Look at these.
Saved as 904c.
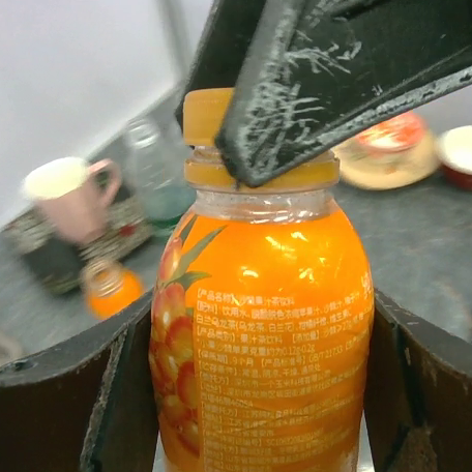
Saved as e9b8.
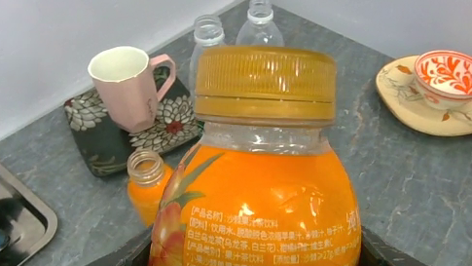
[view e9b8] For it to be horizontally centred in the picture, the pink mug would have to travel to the right.
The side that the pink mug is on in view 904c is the left.
